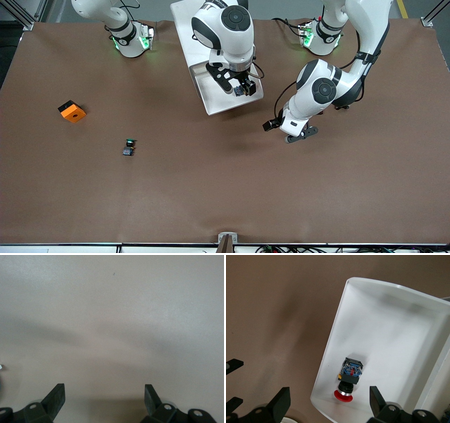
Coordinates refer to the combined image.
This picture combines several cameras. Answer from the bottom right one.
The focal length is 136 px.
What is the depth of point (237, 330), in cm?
37.5
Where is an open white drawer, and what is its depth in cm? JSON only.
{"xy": [383, 325], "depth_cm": 26.7}
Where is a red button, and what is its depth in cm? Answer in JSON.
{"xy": [349, 378], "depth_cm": 25.8}
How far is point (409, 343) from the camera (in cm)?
27.5
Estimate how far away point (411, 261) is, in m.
0.373
